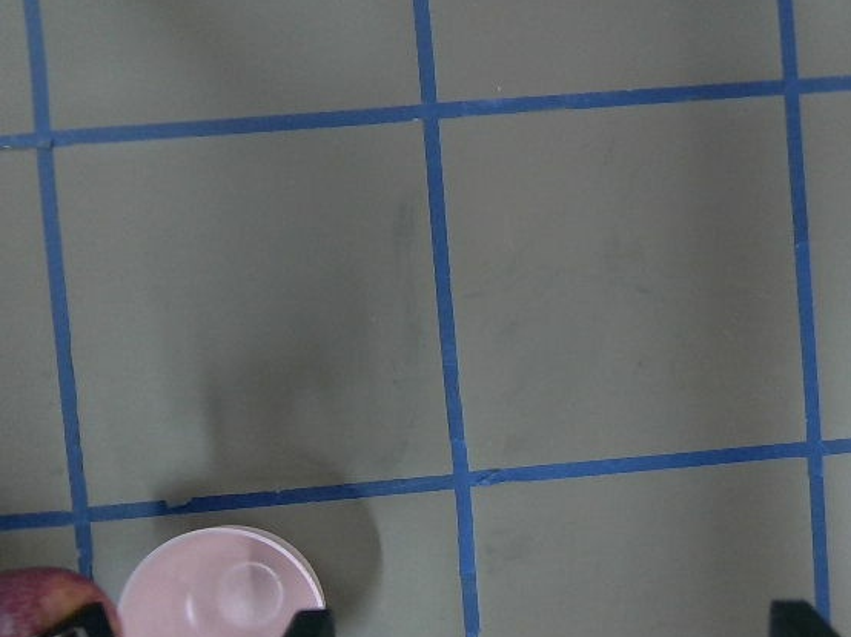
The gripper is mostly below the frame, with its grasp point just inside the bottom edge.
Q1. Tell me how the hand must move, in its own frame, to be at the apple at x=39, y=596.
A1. 22.8 centimetres left; 7.0 centimetres down; 16.6 centimetres forward

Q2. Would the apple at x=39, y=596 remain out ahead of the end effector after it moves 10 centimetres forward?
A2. yes

